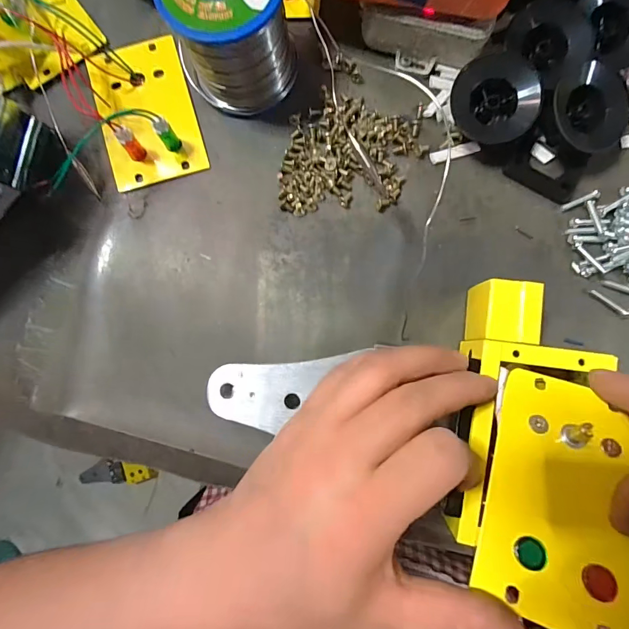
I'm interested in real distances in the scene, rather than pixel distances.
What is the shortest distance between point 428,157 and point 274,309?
0.134 meters

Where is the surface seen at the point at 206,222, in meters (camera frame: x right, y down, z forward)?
(-0.067, -0.057, 0.236)

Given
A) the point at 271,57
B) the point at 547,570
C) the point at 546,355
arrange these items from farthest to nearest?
the point at 271,57
the point at 546,355
the point at 547,570

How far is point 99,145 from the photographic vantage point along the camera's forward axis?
24.4 cm

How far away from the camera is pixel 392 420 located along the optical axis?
14.9 cm

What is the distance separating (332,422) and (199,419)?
0.102m

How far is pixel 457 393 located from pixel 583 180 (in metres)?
0.171

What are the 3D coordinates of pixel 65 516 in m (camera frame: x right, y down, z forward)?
(-0.635, 0.515, 0.969)

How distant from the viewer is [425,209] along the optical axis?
23.3 centimetres

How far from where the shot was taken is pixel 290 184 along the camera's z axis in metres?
0.235

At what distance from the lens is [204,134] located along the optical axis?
0.245 m

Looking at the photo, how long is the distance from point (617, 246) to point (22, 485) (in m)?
1.268

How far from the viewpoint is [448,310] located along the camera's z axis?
23.0cm

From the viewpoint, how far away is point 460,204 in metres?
0.234

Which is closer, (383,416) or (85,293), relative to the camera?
(383,416)

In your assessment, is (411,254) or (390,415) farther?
(411,254)

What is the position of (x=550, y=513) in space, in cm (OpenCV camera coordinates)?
(9.4, 7.9, 15.0)

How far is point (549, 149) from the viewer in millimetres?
233

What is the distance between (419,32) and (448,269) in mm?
139

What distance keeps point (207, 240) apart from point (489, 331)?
16.9 centimetres

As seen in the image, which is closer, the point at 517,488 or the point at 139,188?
the point at 517,488

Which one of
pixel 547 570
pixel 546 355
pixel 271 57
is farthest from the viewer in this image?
pixel 271 57

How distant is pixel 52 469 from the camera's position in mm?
976
